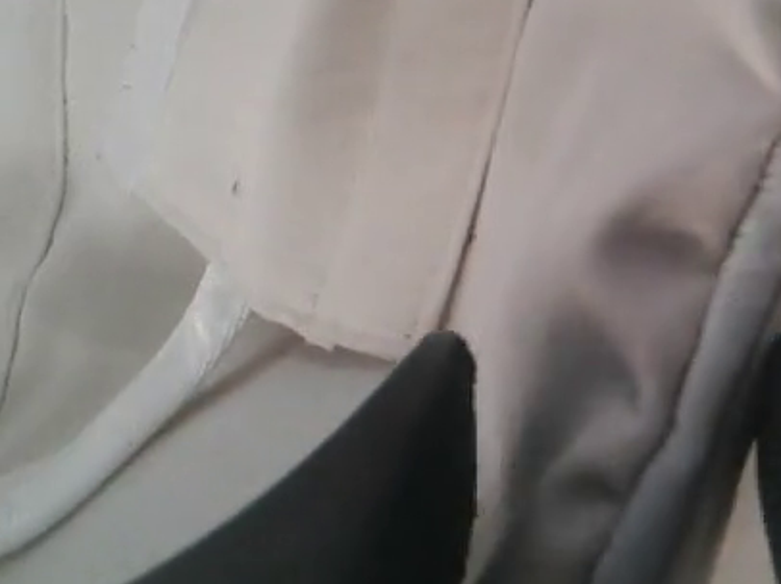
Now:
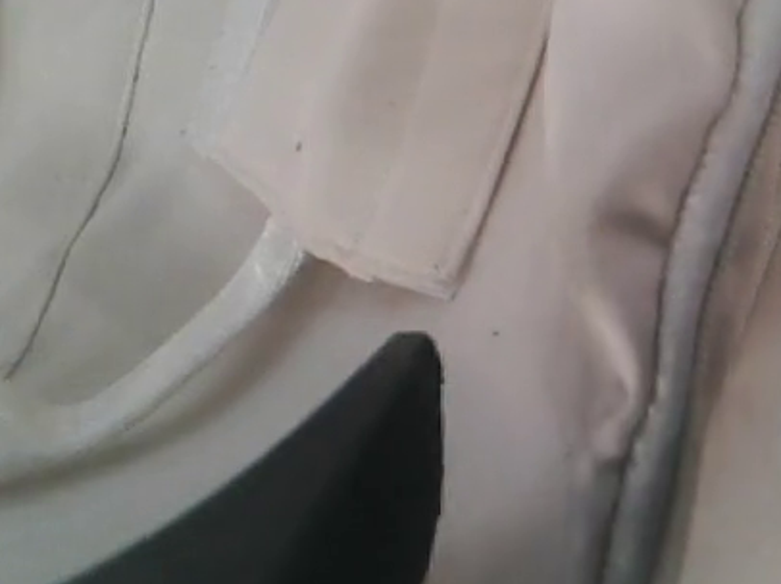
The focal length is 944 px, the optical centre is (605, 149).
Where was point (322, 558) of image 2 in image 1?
on the gripper
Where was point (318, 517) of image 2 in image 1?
on the gripper
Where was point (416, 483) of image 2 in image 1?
on the gripper
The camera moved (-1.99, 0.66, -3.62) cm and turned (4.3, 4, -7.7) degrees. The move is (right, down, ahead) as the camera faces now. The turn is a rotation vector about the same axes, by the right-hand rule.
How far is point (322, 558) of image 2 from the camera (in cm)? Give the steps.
Same point in image 1: it moves with the camera, so can't triangulate
Depth ~ 7.5 cm
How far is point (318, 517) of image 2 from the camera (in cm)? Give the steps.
Same point in image 1: it moves with the camera, so can't triangulate
Depth ~ 7.6 cm
